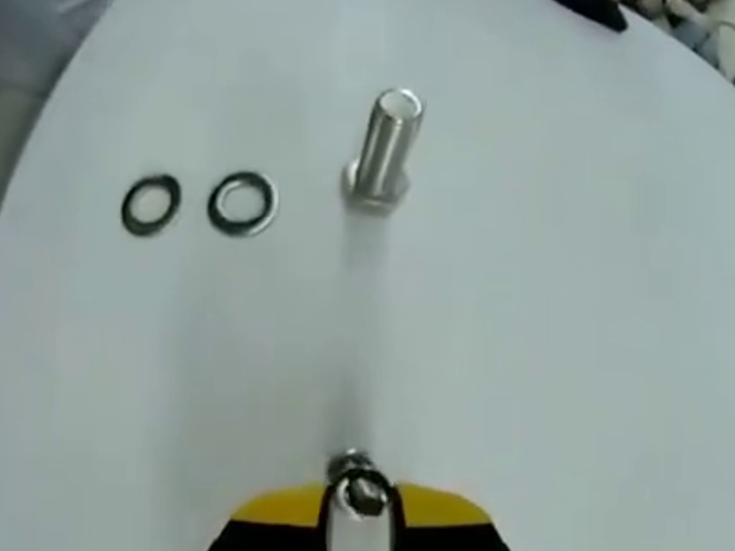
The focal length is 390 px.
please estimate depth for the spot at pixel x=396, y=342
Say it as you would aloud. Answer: Seven inches
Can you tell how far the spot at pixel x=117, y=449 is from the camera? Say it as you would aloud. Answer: Five inches
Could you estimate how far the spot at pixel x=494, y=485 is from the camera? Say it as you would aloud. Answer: Six inches
